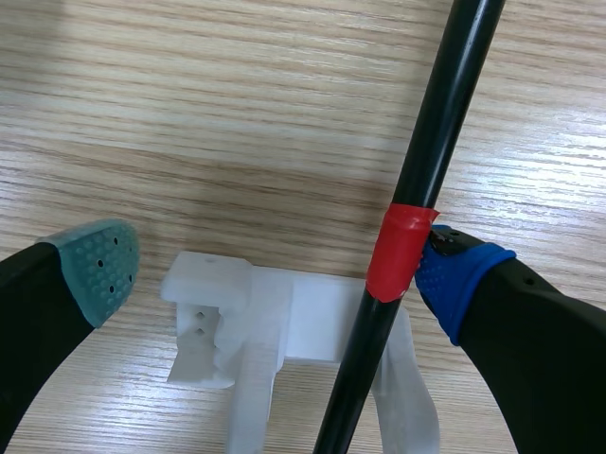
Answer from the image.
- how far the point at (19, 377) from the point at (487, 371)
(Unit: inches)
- 4.0 in
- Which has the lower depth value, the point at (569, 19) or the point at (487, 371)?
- the point at (487, 371)
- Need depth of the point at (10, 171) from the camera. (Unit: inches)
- 5.2 in
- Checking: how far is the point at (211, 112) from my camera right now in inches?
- 4.8 in
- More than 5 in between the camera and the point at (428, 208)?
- no
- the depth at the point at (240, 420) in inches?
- 4.0 in
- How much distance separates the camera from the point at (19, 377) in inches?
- 3.0 in
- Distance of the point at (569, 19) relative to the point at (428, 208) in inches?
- 3.0 in
